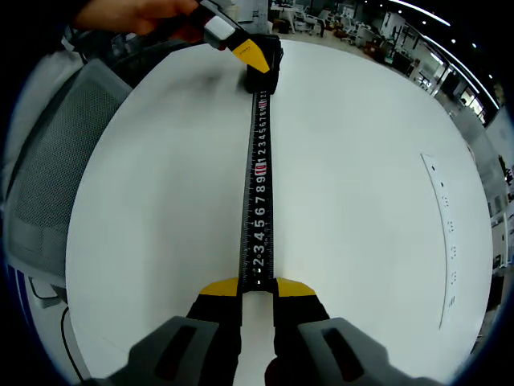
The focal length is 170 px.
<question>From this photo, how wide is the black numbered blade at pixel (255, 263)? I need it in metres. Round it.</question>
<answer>Roughly 0.02 m.</answer>
